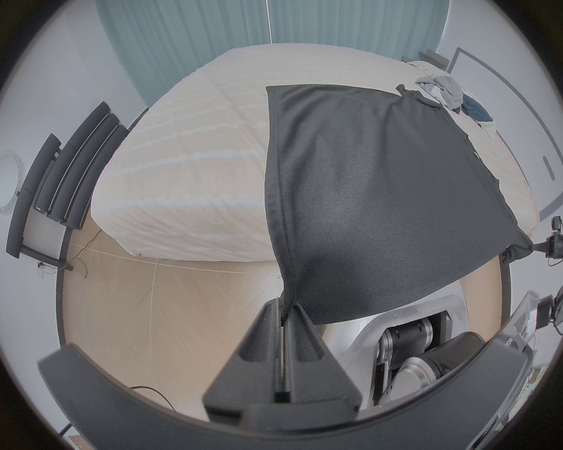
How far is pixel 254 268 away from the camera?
0.558 meters

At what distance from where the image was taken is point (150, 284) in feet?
1.803

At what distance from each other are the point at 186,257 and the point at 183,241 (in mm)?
105

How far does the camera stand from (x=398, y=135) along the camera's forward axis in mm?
205

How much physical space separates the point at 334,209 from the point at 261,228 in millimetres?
109

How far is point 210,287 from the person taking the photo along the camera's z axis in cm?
54.1

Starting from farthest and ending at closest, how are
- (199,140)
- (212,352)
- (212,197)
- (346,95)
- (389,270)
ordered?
(212,352) → (346,95) → (199,140) → (212,197) → (389,270)

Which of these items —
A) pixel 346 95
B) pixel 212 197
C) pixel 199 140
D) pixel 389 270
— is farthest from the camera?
pixel 346 95

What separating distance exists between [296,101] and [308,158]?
16.9 cm

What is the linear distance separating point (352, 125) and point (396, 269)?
228mm

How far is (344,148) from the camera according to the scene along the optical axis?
194 millimetres

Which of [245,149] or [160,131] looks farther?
[160,131]

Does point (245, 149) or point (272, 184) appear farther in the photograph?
point (245, 149)

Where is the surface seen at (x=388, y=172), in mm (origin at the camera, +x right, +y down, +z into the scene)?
(147, -72, 175)

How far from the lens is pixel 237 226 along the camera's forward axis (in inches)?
8.59

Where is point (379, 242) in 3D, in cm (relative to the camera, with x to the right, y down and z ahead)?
(10.6, 1.9, 14.5)

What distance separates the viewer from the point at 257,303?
518 mm

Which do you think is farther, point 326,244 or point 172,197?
point 172,197

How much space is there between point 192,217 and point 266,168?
0.430 ft

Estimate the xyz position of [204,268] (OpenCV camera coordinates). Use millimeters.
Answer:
(-311, 178, 567)

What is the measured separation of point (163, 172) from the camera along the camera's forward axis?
209 mm

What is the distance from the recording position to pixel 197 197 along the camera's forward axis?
194 mm

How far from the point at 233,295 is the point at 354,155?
570 millimetres
